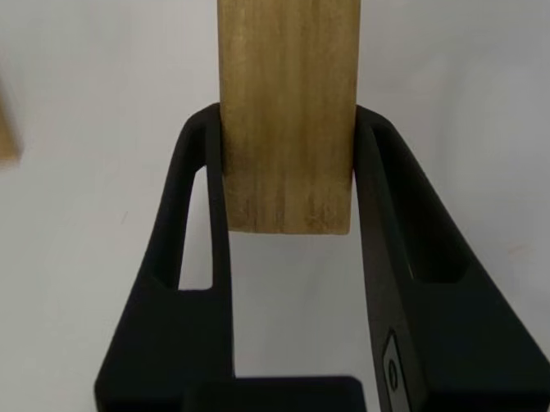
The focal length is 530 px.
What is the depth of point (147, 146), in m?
0.19
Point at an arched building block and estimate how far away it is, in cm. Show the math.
Pixel: (289, 90)
Opposite edges: (220, 97), (356, 97)
Size in pixels = 356 - 220 = 136 px
True size ~ 2.8 cm
Distance = focal length * true size / size in pixels = 530 * 2.8 / 136 = 10.9 cm
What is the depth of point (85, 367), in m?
0.22
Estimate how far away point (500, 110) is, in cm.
17.3
